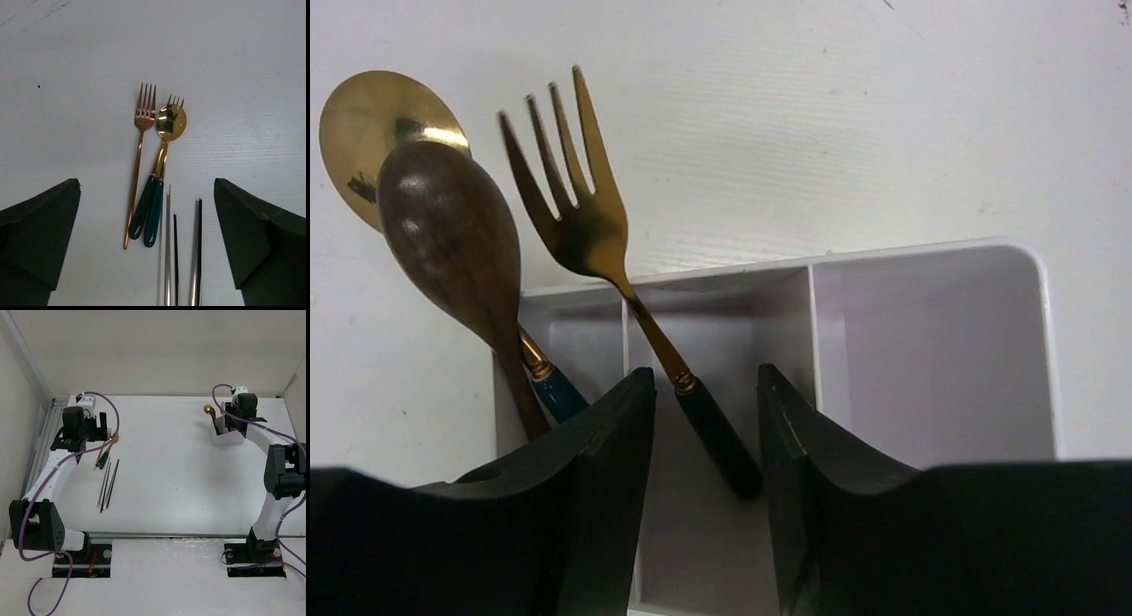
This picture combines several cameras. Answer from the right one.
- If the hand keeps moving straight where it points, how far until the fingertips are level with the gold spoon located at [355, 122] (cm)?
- Close to 4 centimeters.
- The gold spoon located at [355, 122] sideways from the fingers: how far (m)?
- Close to 0.09 meters left.
